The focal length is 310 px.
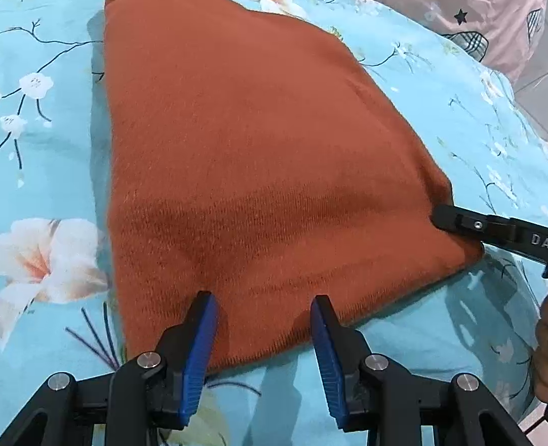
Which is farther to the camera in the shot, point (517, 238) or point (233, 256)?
point (517, 238)

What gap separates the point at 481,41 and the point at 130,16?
0.815 metres

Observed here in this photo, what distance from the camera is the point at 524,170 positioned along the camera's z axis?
0.395 m

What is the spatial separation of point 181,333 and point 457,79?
59.7 cm

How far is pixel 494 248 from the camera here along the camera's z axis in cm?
22.4

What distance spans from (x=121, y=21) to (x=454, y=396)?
0.832 feet

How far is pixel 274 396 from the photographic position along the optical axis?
11.7 cm

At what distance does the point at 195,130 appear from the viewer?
13.4cm

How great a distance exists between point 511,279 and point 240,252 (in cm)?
24.3

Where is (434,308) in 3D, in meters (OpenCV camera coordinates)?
(0.102, 0.054, 0.175)

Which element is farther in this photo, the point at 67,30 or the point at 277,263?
the point at 67,30

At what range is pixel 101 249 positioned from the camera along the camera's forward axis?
0.120 meters

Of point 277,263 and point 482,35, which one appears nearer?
point 277,263

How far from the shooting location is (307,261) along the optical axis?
137mm

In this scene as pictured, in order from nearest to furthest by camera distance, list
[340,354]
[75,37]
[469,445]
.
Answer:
[469,445] → [340,354] → [75,37]

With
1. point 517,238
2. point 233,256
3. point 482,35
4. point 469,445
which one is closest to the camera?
point 469,445

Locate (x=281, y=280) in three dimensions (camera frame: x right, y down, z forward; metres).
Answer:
(0.003, 0.024, 0.128)

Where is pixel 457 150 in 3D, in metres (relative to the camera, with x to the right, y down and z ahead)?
(0.213, -0.082, 0.309)

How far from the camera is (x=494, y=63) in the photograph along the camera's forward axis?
24.41 inches

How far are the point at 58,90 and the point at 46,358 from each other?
16.4cm

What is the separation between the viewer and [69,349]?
0.302ft

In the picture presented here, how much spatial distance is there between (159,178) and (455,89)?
0.517 metres

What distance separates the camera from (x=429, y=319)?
0.169m
